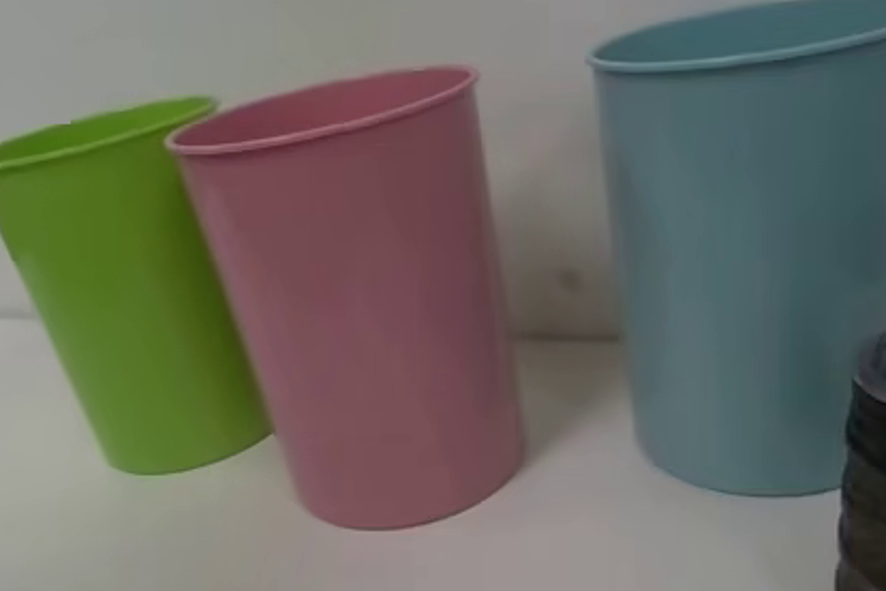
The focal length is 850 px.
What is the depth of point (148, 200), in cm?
48.7
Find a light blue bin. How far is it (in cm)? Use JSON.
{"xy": [756, 206], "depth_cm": 36.6}
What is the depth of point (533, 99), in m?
0.561
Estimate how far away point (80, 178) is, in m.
0.468
